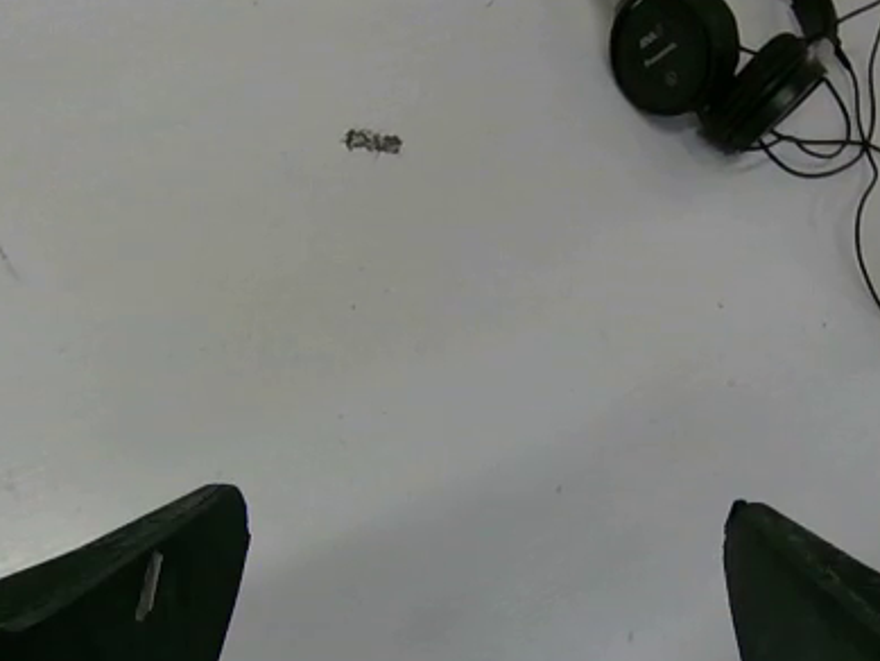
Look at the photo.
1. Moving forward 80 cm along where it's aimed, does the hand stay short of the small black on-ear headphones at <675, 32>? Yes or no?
no
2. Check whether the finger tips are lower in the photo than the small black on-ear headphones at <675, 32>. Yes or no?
yes
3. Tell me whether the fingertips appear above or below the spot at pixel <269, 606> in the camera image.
above
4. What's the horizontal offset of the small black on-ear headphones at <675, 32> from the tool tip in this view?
8.6 cm to the right
